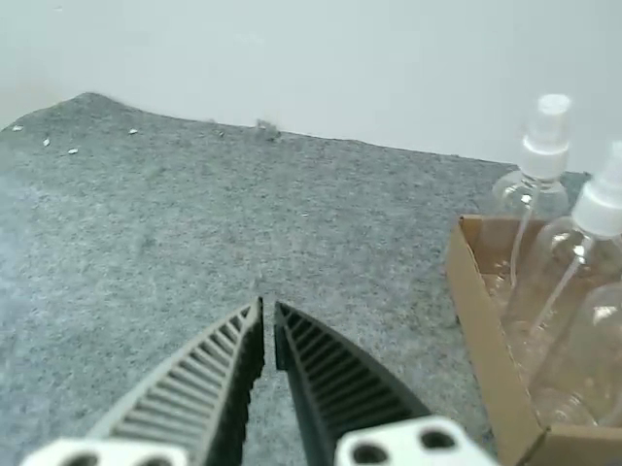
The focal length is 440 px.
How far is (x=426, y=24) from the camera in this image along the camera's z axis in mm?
396

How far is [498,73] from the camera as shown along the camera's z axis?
0.41 meters

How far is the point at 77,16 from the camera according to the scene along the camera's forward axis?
0.45m

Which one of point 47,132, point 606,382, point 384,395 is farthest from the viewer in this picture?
point 47,132

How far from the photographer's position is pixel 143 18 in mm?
442

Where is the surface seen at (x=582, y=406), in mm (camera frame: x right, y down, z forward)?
(137, 85, 220)

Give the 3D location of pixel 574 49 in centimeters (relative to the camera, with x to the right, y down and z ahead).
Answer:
(22.7, -16.1, 37.6)

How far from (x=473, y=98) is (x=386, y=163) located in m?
0.12

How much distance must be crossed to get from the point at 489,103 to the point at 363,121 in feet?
0.40

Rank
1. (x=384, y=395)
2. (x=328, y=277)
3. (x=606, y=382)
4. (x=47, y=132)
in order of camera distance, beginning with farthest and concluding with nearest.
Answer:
1. (x=47, y=132)
2. (x=328, y=277)
3. (x=606, y=382)
4. (x=384, y=395)

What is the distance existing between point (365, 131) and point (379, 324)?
0.839 feet

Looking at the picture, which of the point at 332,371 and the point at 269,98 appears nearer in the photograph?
the point at 332,371

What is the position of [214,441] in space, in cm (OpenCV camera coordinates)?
(-1.7, 3.7, 7.9)

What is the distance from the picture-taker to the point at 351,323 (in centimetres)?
26.3

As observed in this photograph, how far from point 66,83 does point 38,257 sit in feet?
0.95

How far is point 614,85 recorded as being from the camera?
0.39 meters

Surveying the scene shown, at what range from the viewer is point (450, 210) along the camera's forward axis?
34.1 cm

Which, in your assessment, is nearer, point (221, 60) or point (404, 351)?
point (404, 351)

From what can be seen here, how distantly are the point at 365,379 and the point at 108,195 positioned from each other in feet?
1.02

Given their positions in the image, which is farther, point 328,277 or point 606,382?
point 328,277

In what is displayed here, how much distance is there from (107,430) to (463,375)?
0.686 feet

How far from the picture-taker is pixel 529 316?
0.25 m

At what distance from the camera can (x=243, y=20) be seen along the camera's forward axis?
1.407 feet
